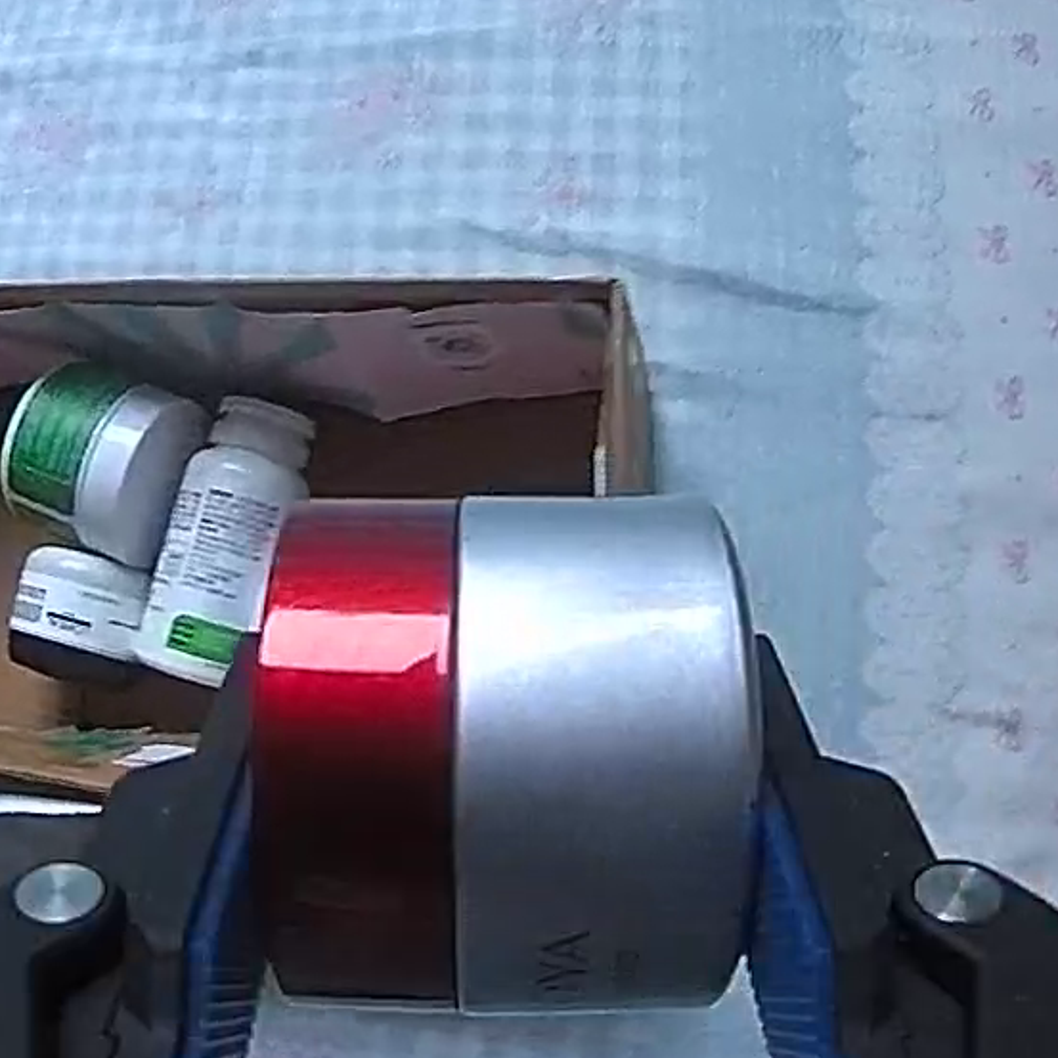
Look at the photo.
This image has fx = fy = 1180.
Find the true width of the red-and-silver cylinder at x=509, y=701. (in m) 0.037 m
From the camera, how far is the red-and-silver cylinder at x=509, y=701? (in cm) 8.1 cm
